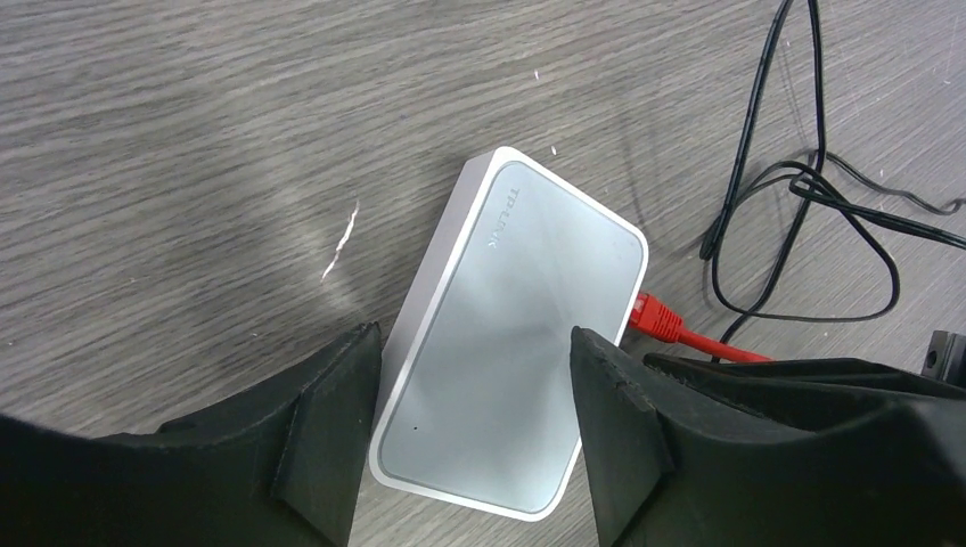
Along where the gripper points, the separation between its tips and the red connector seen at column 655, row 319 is 0.024 m.
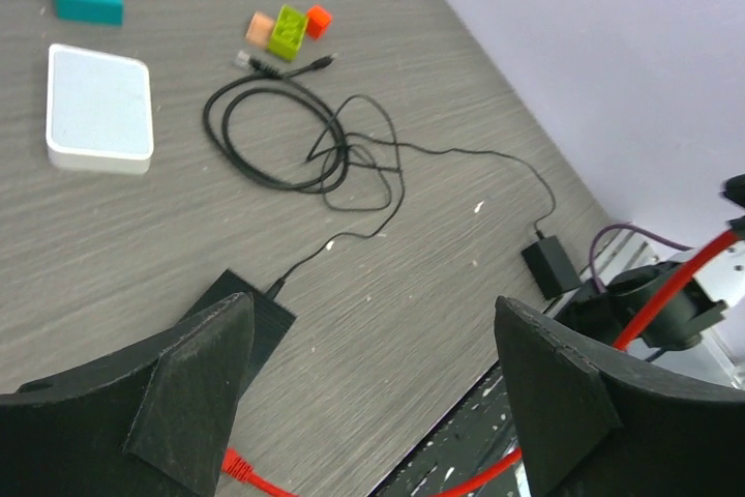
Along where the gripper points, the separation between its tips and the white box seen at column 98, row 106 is 0.228 m.
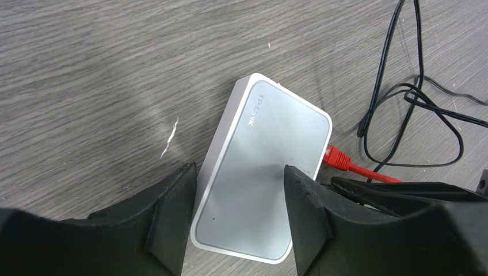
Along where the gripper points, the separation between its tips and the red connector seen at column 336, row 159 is 0.020 m.
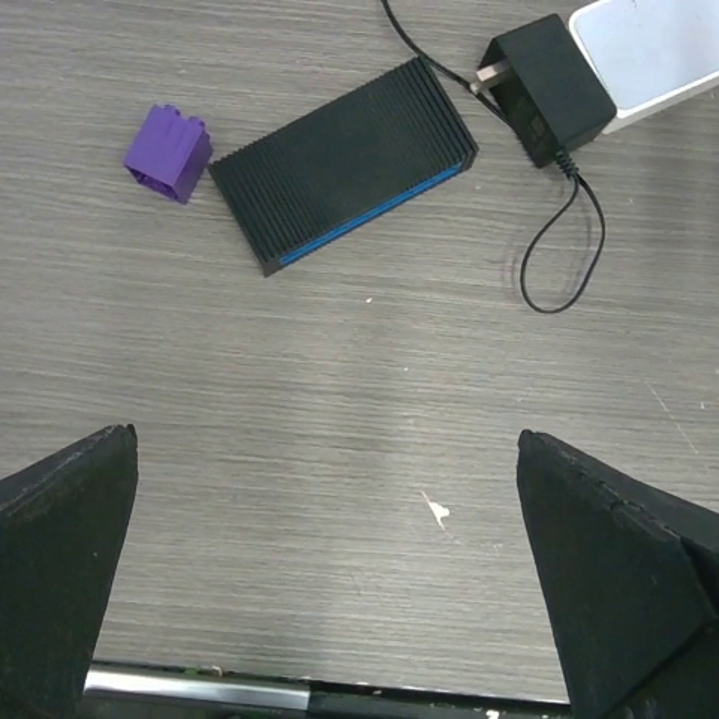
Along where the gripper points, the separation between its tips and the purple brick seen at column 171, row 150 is 0.233 m.
